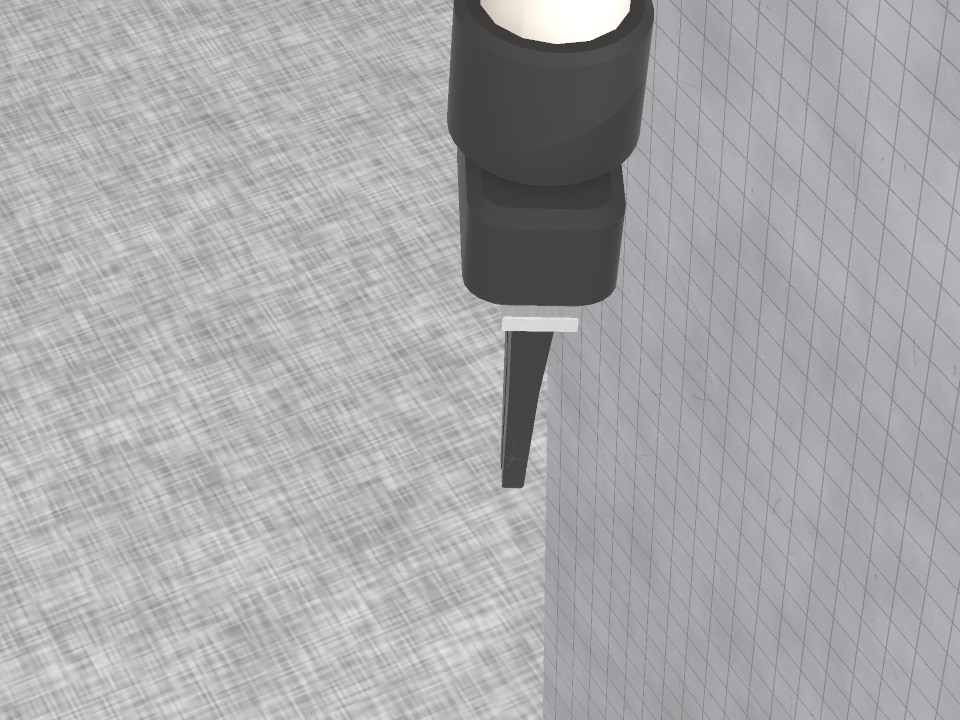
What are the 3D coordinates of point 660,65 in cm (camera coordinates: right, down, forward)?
(7.9, -12.8, 117.1)

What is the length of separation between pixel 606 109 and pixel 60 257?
1.875m

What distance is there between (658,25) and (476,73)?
1.257 ft

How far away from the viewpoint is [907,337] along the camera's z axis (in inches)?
41.28

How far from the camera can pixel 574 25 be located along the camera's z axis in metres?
0.774

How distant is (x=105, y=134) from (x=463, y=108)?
198.7 centimetres

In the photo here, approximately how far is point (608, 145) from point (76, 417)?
170.6 centimetres

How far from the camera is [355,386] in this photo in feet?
8.142

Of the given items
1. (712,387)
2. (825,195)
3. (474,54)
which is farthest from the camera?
(712,387)

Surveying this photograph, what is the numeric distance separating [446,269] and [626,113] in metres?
1.798

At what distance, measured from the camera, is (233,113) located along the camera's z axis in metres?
2.770

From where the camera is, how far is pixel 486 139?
0.801 meters

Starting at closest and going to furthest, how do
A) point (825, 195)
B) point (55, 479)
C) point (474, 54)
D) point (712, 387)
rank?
point (474, 54) → point (825, 195) → point (712, 387) → point (55, 479)

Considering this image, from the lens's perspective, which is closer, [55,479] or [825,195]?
[825,195]

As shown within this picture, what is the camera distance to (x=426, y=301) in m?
2.564

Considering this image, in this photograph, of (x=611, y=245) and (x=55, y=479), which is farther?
(x=55, y=479)

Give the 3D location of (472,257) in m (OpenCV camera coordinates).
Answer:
(-0.002, -0.031, 0.815)

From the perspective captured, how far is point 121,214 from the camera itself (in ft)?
8.719

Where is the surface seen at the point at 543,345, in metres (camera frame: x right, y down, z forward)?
(0.020, -0.005, 0.862)

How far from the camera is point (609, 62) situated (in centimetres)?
77.9

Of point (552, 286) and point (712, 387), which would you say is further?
point (712, 387)

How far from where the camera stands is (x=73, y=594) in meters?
2.302

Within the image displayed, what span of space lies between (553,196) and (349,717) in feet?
4.743
